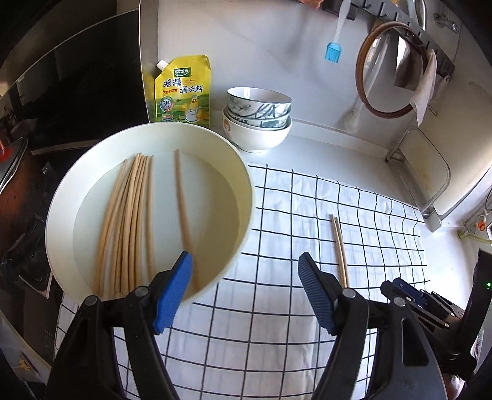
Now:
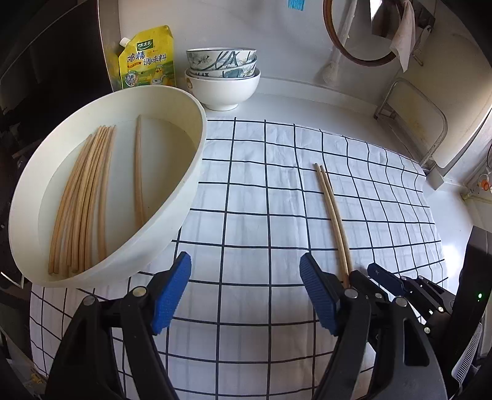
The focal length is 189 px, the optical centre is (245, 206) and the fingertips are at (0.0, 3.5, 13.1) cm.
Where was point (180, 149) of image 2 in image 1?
[220, 193]
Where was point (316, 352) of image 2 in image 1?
[318, 365]
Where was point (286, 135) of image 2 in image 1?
[309, 186]
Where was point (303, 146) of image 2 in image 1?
[323, 197]
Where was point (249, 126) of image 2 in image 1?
[279, 176]
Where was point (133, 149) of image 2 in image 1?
[174, 183]
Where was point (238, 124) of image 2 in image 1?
[269, 172]
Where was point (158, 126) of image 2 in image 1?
[197, 165]
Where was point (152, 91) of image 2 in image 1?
[191, 130]
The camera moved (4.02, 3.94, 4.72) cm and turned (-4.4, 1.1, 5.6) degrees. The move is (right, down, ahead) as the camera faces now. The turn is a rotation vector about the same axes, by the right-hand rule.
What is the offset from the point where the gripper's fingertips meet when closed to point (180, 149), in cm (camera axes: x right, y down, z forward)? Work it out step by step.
Same point in image 1: (220, 193)
Lens distortion: too large to triangulate
Estimated depth ≈ 22.1 cm
Right of the camera ≈ -8.3 cm
Down from the camera ≈ -7.2 cm
Offset = (right, down, depth) - fingertips = (-8.3, -7.2, 22.1) - (0.0, 3.5, 13.1) = (-8.3, -10.7, 9.0) cm
Between the fingers? no
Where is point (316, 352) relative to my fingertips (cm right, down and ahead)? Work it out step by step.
Same point in image 1: (318, 365)
Lens distortion: too large to triangulate
Estimated depth ≈ 13.5 cm
Right of the camera ≈ 7.0 cm
Down from the camera ≈ 14.4 cm
Offset = (right, down, depth) - fingertips = (7.0, 14.4, 13.5) - (0.0, 3.5, 13.1) = (7.0, 10.9, 0.4) cm
Between the fingers? no
